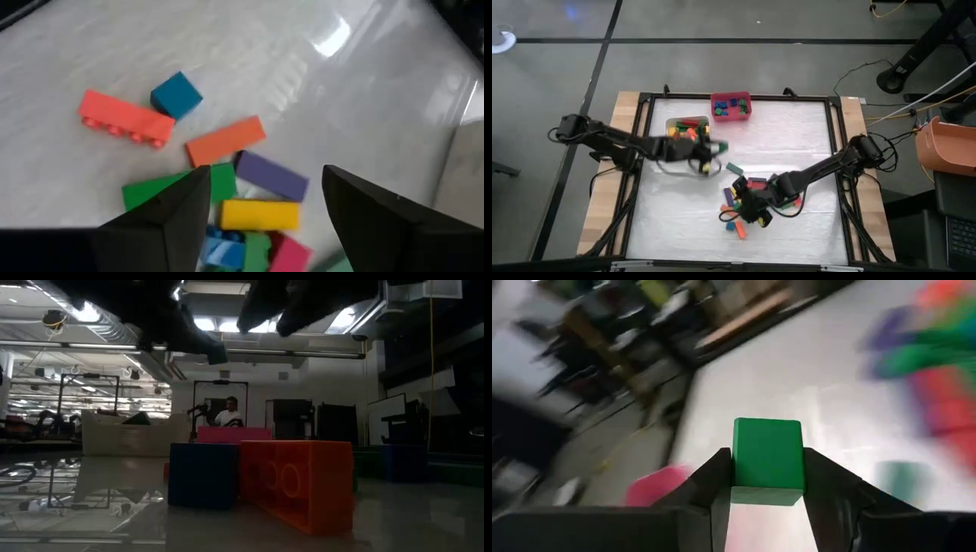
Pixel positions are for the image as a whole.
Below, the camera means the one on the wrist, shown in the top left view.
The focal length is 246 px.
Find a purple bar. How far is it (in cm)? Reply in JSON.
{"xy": [274, 175], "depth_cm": 23.0}
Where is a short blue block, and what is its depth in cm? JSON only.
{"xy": [175, 96], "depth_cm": 19.4}
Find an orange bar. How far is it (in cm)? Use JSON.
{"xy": [224, 140], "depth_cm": 21.8}
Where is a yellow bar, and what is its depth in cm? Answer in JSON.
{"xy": [261, 213], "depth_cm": 22.0}
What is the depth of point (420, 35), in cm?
36.1
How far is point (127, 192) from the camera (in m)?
0.18
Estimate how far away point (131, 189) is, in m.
0.19
